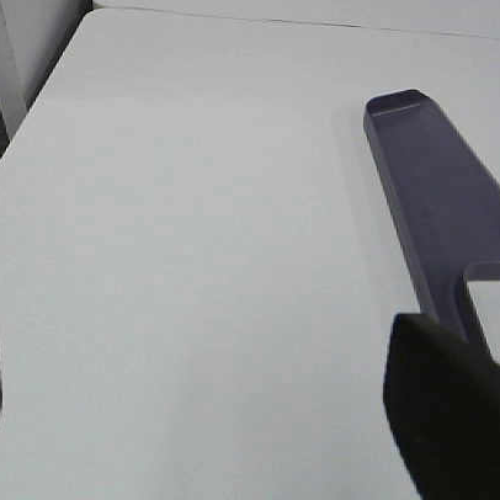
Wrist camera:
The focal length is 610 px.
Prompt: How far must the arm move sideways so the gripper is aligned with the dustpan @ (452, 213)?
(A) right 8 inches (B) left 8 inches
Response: A

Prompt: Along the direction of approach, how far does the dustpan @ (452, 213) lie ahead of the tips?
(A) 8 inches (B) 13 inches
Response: B

